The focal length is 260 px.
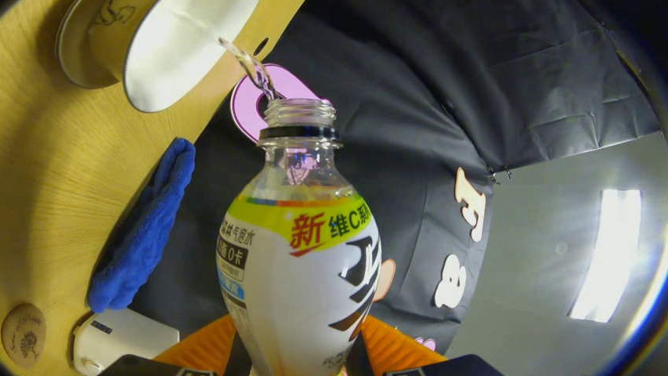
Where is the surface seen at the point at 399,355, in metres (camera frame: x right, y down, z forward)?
(0.031, 0.080, 0.083)

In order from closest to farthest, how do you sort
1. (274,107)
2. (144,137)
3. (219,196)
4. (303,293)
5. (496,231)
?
(303,293)
(274,107)
(144,137)
(219,196)
(496,231)

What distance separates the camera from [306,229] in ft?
0.24

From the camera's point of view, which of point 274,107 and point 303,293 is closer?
point 303,293

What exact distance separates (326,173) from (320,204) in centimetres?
1.7

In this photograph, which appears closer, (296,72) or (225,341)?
(225,341)

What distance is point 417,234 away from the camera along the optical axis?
31.44 inches

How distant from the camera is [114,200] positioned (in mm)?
218

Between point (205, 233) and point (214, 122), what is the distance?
0.988 feet

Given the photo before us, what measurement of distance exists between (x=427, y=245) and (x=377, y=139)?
0.44 meters

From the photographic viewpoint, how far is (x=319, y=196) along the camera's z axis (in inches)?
3.14

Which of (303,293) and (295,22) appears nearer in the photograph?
(303,293)

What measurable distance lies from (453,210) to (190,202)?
92.6 centimetres

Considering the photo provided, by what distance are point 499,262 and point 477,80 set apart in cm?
116.1

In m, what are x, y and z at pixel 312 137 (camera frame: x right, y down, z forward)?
(-0.007, -0.020, 0.086)

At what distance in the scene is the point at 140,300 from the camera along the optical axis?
346 mm

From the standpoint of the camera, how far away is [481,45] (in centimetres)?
71.5

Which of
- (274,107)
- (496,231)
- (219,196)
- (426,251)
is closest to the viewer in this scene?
(274,107)

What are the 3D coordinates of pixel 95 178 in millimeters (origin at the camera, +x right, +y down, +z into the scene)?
(-217, -13, 153)

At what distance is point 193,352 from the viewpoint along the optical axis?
7.3 centimetres

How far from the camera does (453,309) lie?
2.946 ft

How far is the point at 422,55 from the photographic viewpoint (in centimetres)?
72.1

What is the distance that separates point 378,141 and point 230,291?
0.71 meters
